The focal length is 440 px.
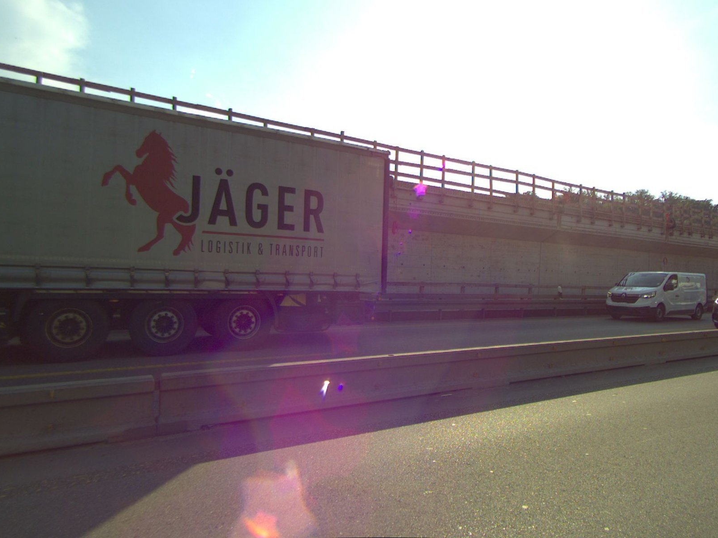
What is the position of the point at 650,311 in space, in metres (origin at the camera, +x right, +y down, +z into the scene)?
(11.12, 1.58, 16.20)

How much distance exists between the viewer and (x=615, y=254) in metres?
25.4

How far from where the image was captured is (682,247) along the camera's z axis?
92.9 feet

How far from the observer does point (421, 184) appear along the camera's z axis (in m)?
17.6

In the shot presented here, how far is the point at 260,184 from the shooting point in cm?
831

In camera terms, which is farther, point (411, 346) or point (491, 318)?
point (491, 318)

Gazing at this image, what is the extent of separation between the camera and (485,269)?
67.8 feet

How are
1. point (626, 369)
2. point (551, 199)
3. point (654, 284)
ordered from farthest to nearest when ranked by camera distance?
point (551, 199) > point (654, 284) > point (626, 369)

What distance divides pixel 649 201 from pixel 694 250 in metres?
8.27

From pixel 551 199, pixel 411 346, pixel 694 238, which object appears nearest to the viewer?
pixel 411 346

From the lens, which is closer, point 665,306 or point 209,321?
point 209,321

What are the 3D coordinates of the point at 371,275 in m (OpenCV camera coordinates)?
(0.27, 0.14, 9.36)

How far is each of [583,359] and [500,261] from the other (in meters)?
14.7

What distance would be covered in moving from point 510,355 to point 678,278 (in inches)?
605

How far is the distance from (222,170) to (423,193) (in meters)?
11.1

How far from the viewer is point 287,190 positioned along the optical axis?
8537 mm

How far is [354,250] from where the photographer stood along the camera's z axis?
30.0 feet

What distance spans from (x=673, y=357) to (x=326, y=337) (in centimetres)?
677

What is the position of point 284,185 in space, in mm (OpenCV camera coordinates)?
(-1392, -1518, 8466)

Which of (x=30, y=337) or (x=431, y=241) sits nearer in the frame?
(x=30, y=337)

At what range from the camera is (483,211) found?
19.3 meters

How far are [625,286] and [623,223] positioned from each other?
9187 millimetres

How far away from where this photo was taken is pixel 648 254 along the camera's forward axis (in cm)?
2708
